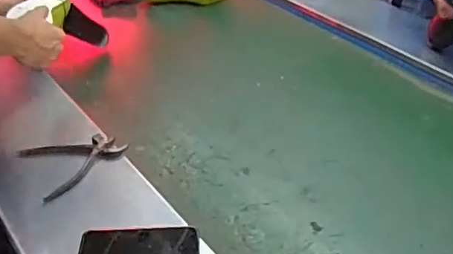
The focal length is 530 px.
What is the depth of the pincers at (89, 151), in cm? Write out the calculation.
Edge pixels: (45, 197), (121, 154)
Actual size ~ 15.7 cm
Size in pixels = sqrt((121 - 45)**2 + (197 - 154)**2) = 87 px
Depth = focal length * actual size / size in pixels = 530 * 15.7 / 87 = 95.6 cm
